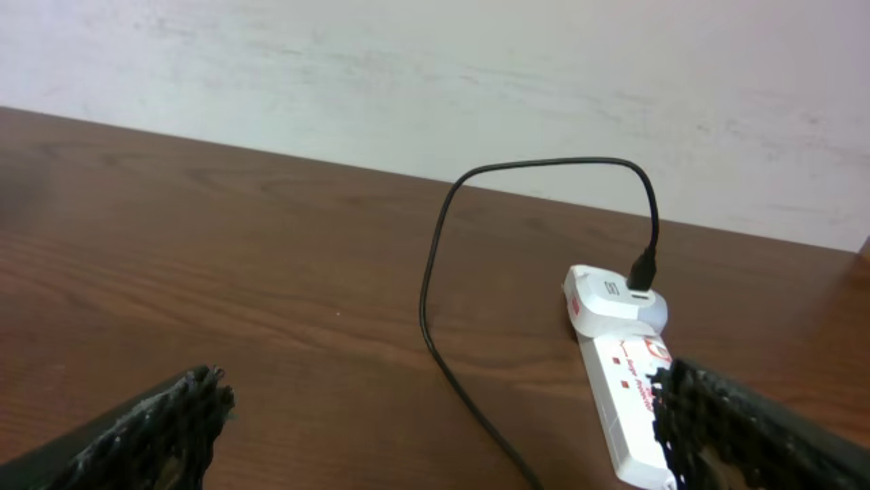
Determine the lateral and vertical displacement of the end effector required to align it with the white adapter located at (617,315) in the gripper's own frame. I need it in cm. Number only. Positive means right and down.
(13.8, 11.4)

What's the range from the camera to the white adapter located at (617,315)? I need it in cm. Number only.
32.7

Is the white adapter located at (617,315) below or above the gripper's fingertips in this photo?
above

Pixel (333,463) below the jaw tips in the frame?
yes

